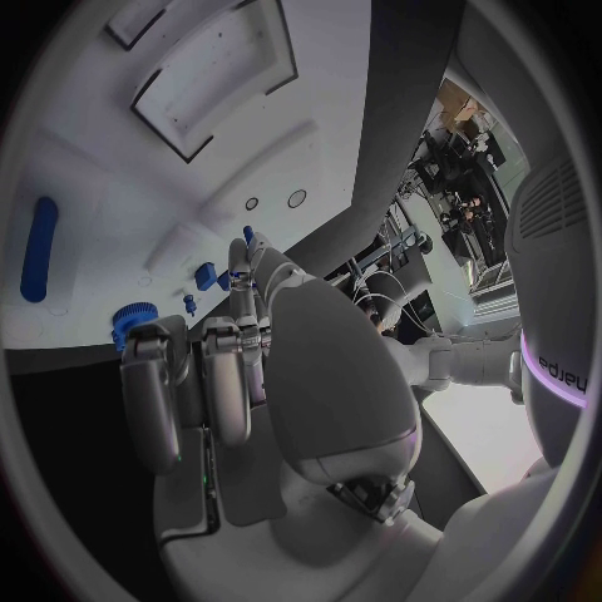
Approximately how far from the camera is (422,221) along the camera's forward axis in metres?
2.403

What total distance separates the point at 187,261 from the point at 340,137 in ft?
0.582

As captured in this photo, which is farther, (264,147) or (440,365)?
(440,365)

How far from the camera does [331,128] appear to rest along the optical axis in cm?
11.1

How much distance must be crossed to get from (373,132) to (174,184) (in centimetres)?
18.9

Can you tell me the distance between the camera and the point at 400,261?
1308 mm

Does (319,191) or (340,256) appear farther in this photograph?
(340,256)

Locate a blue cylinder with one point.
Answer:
(39,248)

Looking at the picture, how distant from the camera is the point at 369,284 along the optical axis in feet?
4.541

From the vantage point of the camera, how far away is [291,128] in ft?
0.317

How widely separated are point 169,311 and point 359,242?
19.78 inches

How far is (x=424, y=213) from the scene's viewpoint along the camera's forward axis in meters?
2.340

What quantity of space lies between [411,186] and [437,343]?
303.5 cm

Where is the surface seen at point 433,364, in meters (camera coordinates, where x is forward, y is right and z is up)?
(0.307, 0.320, -0.120)

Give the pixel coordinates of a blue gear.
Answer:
[124,324]

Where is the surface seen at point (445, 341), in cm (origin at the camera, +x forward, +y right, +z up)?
(31.3, 36.7, -8.1)

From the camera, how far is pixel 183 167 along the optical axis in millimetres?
80

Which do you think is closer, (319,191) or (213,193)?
(213,193)

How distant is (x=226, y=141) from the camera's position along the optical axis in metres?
0.082
